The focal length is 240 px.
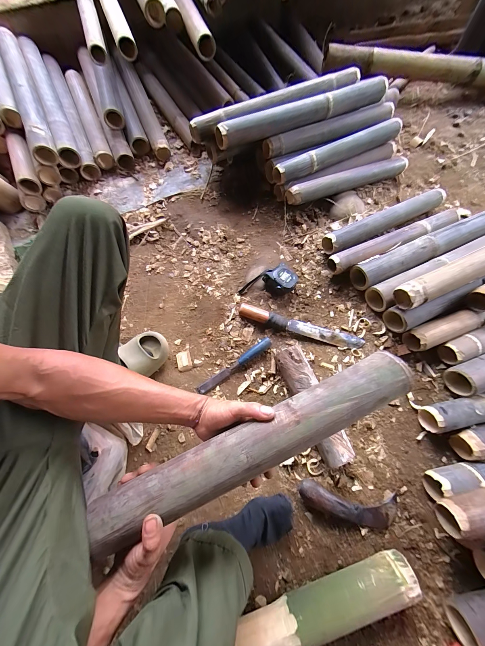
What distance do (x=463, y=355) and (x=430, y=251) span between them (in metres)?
0.298

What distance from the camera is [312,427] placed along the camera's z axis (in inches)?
12.57

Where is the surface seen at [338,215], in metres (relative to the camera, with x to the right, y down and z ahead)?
(0.316, -0.354, 0.785)

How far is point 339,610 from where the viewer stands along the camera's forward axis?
0.417 m

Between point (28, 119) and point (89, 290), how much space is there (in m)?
0.704

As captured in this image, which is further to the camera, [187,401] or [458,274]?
[458,274]

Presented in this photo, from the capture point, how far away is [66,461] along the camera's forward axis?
0.335 metres

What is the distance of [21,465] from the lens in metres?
0.297

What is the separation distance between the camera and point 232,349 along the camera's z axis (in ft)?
2.105

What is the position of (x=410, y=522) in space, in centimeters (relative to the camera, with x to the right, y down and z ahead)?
(36.6, 43.3, 51.9)

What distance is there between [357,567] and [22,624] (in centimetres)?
54.9

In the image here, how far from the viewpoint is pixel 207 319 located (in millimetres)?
674

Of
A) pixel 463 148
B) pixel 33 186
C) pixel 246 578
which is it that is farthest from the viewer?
pixel 463 148

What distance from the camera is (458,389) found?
58.1cm

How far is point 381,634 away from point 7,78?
1.625 m

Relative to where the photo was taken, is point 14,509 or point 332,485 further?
point 332,485

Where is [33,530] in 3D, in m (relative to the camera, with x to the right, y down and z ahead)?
(-0.219, 0.217, 0.249)

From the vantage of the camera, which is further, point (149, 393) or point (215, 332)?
point (215, 332)

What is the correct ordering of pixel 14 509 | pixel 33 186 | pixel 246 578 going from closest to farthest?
pixel 14 509 → pixel 246 578 → pixel 33 186

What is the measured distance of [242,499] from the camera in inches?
20.77

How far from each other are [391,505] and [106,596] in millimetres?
548

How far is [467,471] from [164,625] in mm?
611

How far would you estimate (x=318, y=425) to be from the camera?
32.0 centimetres
